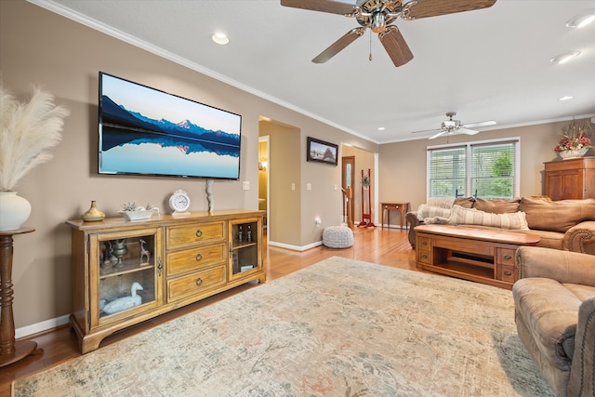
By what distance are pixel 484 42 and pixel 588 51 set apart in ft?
3.90

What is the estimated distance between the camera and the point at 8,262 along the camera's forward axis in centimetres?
153

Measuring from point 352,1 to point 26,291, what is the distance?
3.19m

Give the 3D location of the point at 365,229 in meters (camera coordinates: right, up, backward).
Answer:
(1.93, -0.87, -6.78)

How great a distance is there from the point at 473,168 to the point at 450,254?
334 centimetres

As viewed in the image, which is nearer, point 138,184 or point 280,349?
point 280,349

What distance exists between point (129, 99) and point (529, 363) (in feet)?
11.6

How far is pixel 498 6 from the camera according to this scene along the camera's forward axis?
1.83 m

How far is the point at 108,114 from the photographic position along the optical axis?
6.57 ft

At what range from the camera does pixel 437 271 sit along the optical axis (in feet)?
10.3

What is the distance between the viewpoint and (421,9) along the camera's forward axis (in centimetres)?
145

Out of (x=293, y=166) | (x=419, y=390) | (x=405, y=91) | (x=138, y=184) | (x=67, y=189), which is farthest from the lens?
(x=293, y=166)

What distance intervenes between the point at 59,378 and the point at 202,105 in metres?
2.43

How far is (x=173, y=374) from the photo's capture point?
55.2 inches

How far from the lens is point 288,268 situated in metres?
3.37

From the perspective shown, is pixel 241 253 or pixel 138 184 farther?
pixel 241 253

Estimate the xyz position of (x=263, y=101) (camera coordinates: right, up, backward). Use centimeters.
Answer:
(-50, 142, -352)

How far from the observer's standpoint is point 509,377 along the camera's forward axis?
4.50ft

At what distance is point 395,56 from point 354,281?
2.31 meters

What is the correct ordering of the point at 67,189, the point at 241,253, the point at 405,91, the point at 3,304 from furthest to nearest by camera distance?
the point at 405,91 > the point at 241,253 > the point at 67,189 > the point at 3,304

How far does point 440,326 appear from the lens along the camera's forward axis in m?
1.89

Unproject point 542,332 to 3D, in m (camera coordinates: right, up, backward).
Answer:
(1.15, -0.63, -1.12)

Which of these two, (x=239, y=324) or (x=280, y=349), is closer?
(x=280, y=349)
